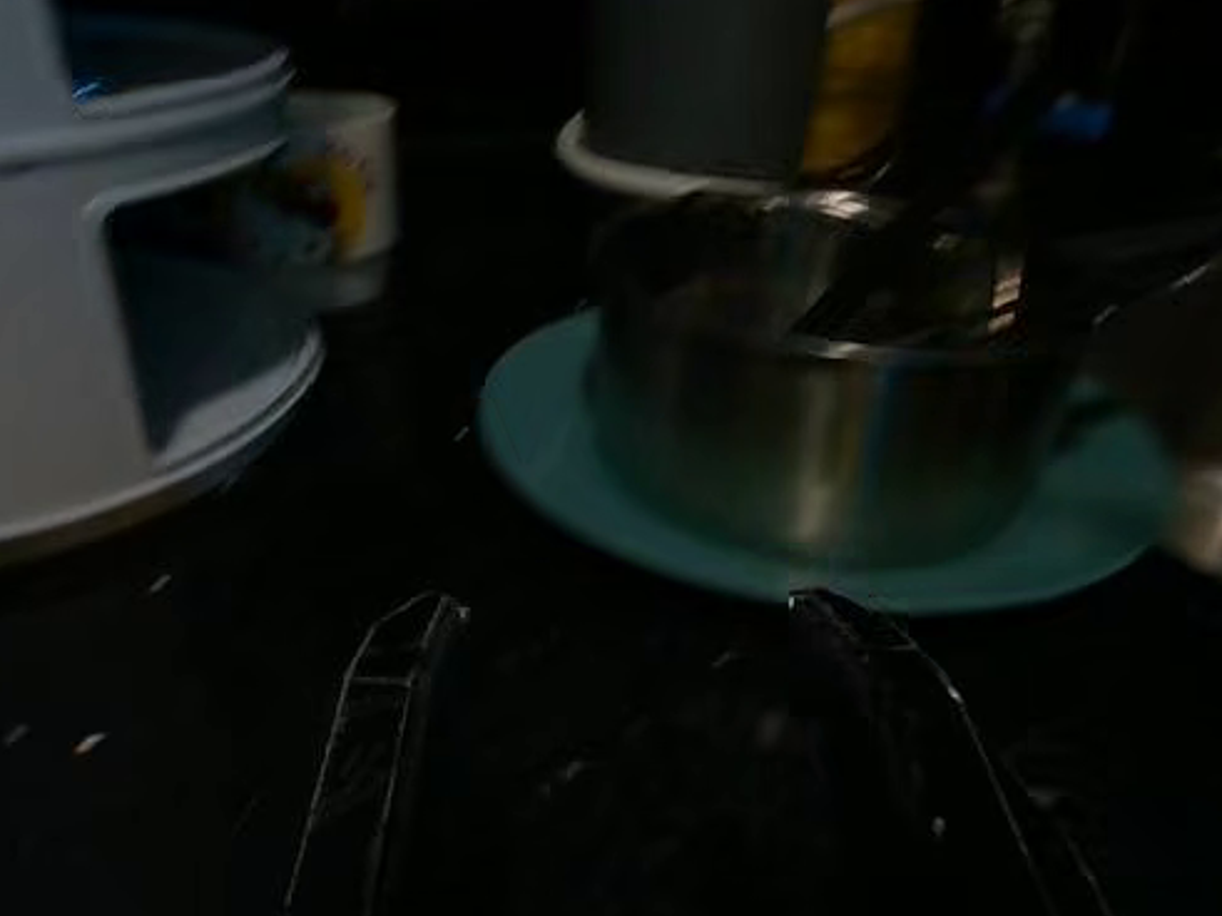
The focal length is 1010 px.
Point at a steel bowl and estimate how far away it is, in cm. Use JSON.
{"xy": [708, 267], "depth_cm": 34.0}
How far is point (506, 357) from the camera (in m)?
0.365
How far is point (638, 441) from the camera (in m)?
0.303
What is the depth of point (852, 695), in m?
0.095
